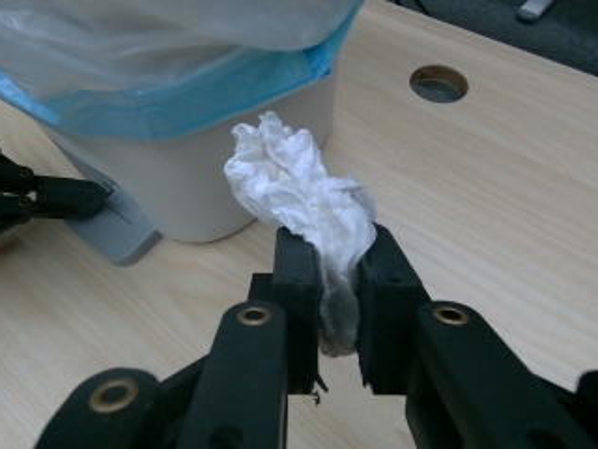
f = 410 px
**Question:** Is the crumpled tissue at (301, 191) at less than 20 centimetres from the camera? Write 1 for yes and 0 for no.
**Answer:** 1

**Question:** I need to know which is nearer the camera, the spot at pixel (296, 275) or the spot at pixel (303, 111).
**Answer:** The closer one is the spot at pixel (296, 275).

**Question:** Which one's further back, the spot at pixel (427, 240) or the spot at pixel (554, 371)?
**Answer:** The spot at pixel (427, 240).

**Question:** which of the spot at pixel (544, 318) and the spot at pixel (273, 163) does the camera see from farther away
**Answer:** The spot at pixel (544, 318) is deeper.

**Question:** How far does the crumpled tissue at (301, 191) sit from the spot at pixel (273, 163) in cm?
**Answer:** About 1.7 centimetres, straight-line.

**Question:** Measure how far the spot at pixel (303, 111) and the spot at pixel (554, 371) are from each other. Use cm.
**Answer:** The distance is about 21.1 centimetres.

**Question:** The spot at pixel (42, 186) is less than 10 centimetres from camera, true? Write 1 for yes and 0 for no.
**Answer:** 0

